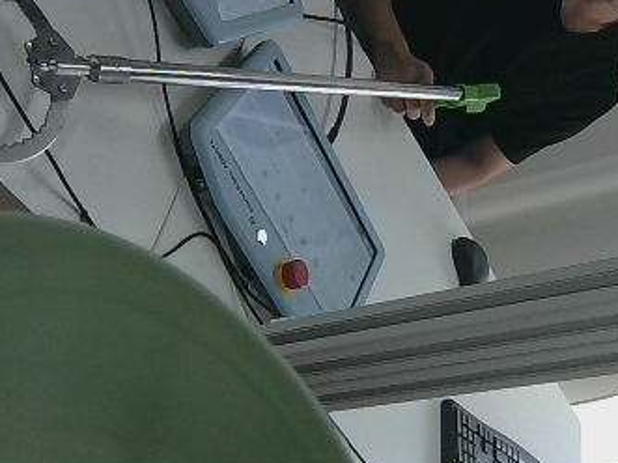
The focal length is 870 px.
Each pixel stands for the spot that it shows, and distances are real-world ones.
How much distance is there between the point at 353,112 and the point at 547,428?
0.763 meters

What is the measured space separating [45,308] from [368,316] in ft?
0.987

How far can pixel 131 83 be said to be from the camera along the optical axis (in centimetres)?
75.5

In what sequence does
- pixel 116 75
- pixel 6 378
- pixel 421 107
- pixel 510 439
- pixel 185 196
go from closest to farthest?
pixel 6 378 < pixel 116 75 < pixel 185 196 < pixel 421 107 < pixel 510 439

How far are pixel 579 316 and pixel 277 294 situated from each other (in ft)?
1.465

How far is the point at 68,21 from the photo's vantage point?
0.704 meters

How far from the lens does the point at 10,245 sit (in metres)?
0.186

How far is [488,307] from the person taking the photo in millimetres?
441

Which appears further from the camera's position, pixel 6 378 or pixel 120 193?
pixel 120 193

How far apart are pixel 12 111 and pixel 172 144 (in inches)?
6.98

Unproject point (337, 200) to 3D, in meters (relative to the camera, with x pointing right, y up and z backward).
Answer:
(0.032, 0.035, -0.978)

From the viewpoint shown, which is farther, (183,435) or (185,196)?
(185,196)

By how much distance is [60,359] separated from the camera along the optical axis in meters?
0.194

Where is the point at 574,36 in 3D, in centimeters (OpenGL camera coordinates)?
(43.8, 32.3, -142.2)

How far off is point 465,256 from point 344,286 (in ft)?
1.411

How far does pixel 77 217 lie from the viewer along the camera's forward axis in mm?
666

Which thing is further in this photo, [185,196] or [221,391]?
[185,196]

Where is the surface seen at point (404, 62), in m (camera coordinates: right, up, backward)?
(0.135, 0.238, -1.227)

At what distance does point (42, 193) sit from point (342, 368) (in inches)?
10.93

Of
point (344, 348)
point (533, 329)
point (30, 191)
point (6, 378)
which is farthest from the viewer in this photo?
point (30, 191)

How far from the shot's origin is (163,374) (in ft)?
0.646

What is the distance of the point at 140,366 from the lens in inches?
7.74

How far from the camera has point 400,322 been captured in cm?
47.2
